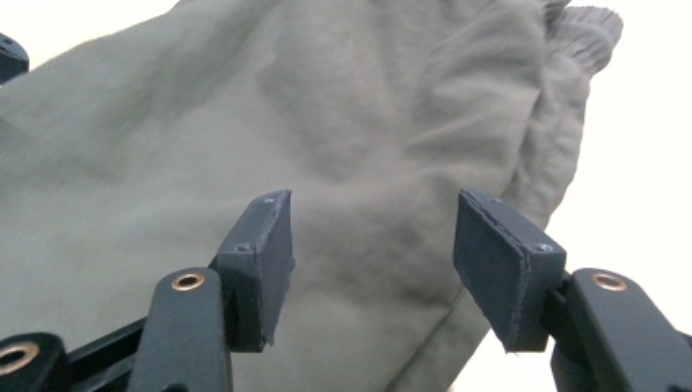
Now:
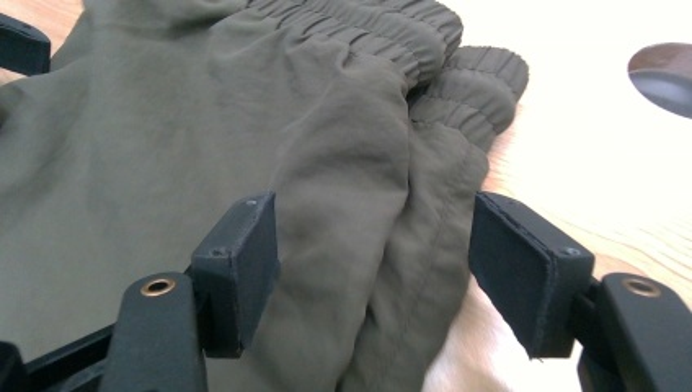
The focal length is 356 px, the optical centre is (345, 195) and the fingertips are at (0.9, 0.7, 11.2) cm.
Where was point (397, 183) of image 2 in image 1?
[534, 82]
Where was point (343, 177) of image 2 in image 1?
[489, 76]
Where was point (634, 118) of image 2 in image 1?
out of view
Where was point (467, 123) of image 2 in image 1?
[576, 56]
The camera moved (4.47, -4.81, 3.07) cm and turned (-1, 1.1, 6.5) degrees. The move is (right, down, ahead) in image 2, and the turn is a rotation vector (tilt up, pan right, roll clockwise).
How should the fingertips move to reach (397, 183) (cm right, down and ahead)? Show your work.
Match in image 1: (534, 82)
Lens distortion: small
Corrected for the turn = (534, 82) rotated by (1, -1.1, -6.5) degrees = (512, 56)
Parallax in y = 56 - 183 = -127 px
Pixels from centre = 56 - 195 = -139 px
Depth = (focal length * move down - pixels from centre * move ahead) / parallax = (356 * (-4.81) - (-139) * 3.07) / (-127) = (-1712.36 - (-426.73)) / (-127) = -1285.63 / (-127) = 10.1 cm
Right of the camera = (x - centre x) * depth / focal length = (397 - 345) * 10.1 / 356 = 1.5 cm
Down from the camera = (y - centre y) * depth / focal length = (183 - 195) * 10.1 / 356 = -0.3 cm
From the fingertips = (right, down, depth) - fingertips = (1.5, -0.3, 10.1) - (0.9, 0.7, 11.2) = (0.6, -1.0, -1.1) cm
Would the fingertips close on that exact spot? maybe
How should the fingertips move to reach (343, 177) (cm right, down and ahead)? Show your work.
Match in image 1: (489, 76)
Lens distortion: small
Corrected for the turn = (489, 76) rotated by (1, -1.1, -6.5) degrees = (467, 55)
Parallax in x = 467 - 343 = 124 px
Pixels from centre = 467 - 345 = 122 px
Depth = (focal length * move right - pixels from centre * move ahead) / parallax = (356 * 4.47 - 122 * 3.07) / 124 = (1591.32 - 374.54) / 124 = 1216.78 / 124 = 9.8 cm
Right of the camera = (x - centre x) * depth / focal length = (343 - 345) * 9.8 / 356 = -0.1 cm
Down from the camera = (y - centre y) * depth / focal length = (177 - 195) * 9.8 / 356 = -0.5 cm
From the fingertips = (right, down, depth) - fingertips = (-0.1, -0.5, 9.8) - (0.9, 0.7, 11.2) = (-1.0, -1.2, -1.4) cm
Would the fingertips close on that exact spot? maybe
